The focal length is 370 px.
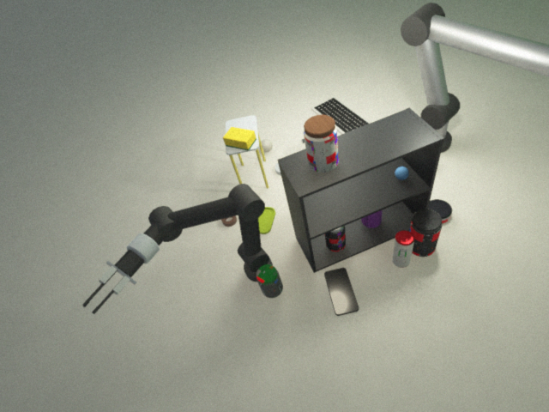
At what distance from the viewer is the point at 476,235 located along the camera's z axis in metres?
1.167

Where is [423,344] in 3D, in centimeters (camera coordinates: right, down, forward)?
(40.3, 37.5, 99.1)

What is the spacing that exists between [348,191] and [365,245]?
20.7 cm

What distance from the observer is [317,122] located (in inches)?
33.97

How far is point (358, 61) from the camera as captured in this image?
1.919 m

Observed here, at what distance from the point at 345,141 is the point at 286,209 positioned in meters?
0.451

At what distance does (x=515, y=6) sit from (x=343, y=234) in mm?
1804

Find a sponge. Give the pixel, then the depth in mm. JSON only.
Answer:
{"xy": [239, 138], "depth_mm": 1265}

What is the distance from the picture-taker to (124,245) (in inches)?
55.39

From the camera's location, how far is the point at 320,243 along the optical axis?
1.242m

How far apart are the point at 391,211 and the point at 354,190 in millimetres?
232

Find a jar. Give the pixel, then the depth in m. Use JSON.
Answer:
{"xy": [269, 281], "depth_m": 1.083}

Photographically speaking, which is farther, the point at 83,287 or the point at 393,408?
the point at 83,287

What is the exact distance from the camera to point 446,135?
142.1cm

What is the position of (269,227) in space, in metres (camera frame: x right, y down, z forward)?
(-0.017, 0.076, 1.323)

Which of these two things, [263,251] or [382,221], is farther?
[382,221]

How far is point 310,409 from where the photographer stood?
0.941 m

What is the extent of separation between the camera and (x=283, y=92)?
186.4cm

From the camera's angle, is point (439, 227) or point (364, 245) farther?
point (364, 245)
